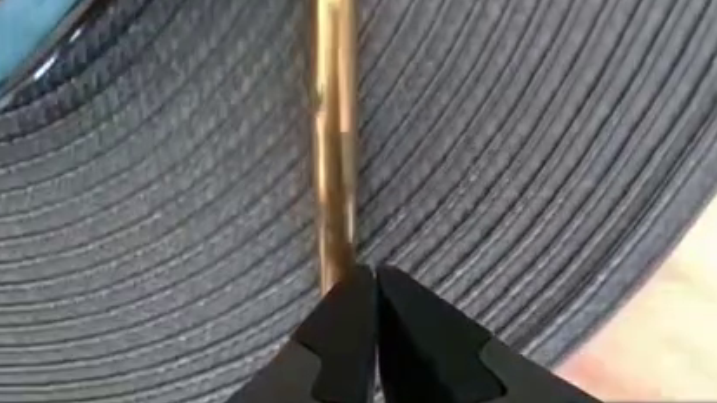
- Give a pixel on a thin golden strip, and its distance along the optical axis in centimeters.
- [332, 92], 11cm
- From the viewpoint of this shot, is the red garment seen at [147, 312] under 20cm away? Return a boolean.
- No red garment in view, so I can't say.
